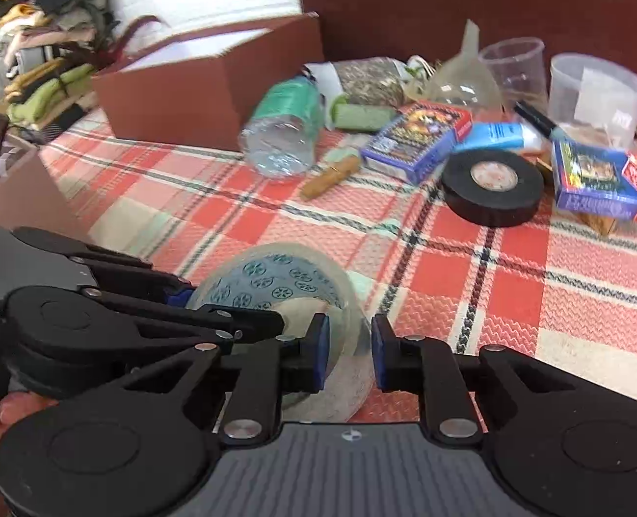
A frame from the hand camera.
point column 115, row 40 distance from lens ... 56.0 cm
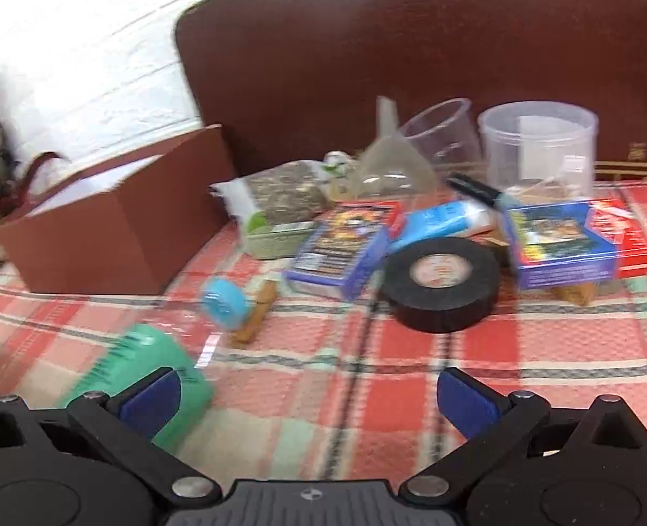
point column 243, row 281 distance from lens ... 32.8 cm
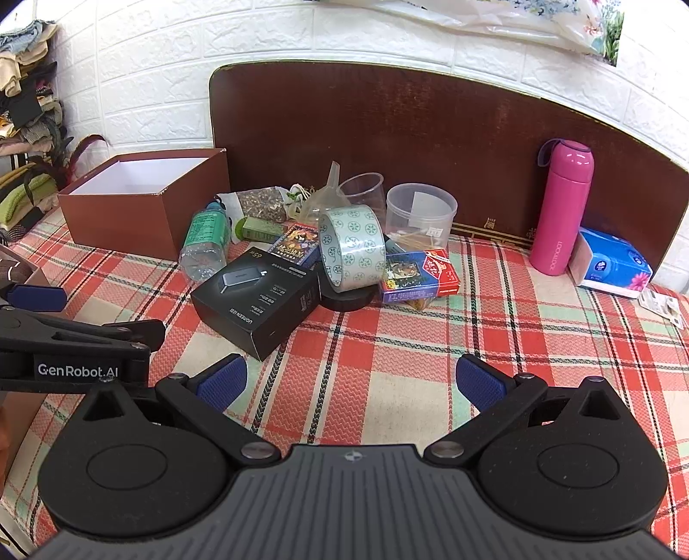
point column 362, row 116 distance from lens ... 41.9 cm
